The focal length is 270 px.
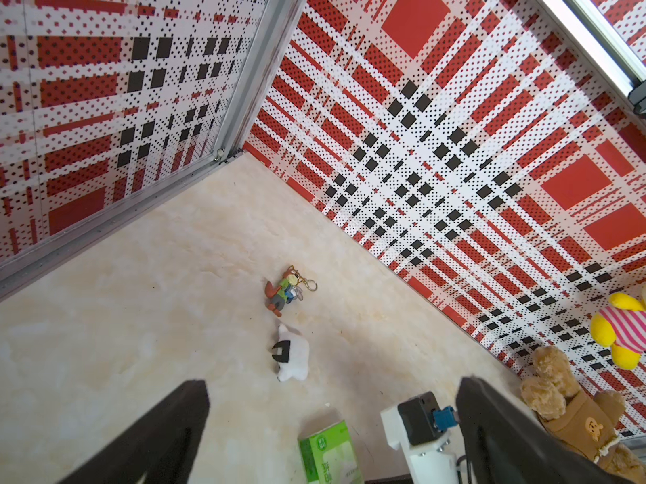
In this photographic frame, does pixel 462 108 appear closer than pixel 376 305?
Yes

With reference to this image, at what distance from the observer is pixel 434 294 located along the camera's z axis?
0.674 meters

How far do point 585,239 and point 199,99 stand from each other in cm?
70.5

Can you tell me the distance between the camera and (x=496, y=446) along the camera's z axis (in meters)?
0.076

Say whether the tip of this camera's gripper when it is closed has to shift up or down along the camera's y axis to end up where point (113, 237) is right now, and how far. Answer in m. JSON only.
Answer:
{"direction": "up", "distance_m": 0.054}

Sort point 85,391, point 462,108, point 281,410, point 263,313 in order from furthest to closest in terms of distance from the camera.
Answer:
point 462,108 > point 263,313 > point 281,410 > point 85,391

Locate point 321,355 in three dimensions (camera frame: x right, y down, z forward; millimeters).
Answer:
(-1, 150, 387)

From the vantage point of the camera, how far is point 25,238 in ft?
0.972

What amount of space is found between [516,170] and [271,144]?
46.3 centimetres

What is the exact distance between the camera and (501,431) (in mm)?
73

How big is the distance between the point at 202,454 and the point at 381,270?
43.8cm

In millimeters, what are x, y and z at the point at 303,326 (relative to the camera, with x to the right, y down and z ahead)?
(-27, 115, 396)

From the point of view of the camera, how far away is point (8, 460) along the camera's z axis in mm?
197

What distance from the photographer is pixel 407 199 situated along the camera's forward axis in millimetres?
559

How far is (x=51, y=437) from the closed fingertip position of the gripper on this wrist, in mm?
255

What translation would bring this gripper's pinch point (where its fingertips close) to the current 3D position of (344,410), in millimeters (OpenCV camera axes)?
(26, 158, 263)

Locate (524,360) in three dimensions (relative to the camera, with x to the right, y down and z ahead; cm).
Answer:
(52.8, 29.1, 70.0)

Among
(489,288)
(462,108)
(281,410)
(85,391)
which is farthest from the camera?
(489,288)

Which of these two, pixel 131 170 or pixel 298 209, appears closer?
pixel 131 170

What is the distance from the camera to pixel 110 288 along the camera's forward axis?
0.290 meters

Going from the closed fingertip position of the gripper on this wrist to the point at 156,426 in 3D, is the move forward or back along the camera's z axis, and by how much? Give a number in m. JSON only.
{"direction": "back", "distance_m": 0.022}

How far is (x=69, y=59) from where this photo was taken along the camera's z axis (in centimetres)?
21.7

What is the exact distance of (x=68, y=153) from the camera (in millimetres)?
273

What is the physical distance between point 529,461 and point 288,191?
534 millimetres

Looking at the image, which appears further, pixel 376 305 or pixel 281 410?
pixel 376 305

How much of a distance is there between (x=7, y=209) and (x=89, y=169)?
7.6 centimetres

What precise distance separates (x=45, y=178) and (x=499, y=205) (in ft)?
2.124
